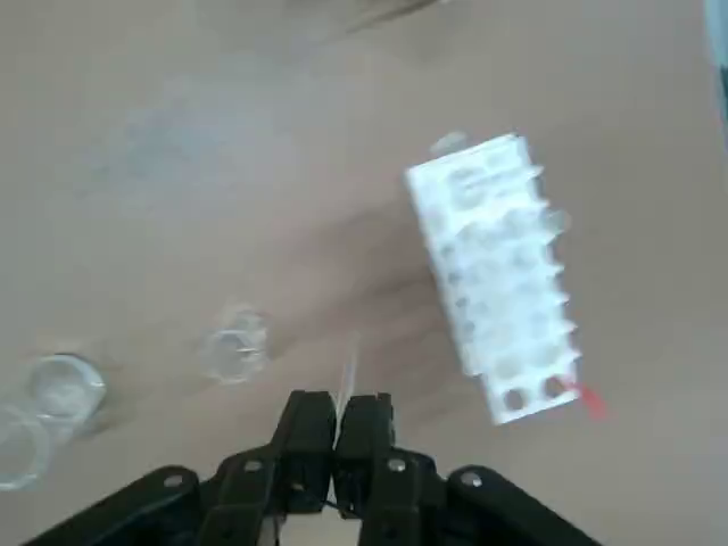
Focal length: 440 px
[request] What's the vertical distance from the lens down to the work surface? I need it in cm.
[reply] about 41.7 cm
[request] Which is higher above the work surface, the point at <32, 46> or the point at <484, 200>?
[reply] the point at <484, 200>
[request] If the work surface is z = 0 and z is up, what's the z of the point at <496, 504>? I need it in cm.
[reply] about 34.5 cm
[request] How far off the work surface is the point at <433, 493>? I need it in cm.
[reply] about 33.5 cm
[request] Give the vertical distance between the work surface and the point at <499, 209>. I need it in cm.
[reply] about 9.8 cm
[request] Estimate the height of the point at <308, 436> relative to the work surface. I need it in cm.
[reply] about 31.5 cm
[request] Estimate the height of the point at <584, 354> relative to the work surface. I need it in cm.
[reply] about 0.0 cm
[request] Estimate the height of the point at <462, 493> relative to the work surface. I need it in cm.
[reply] about 34.0 cm
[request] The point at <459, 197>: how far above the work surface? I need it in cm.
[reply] about 9.8 cm
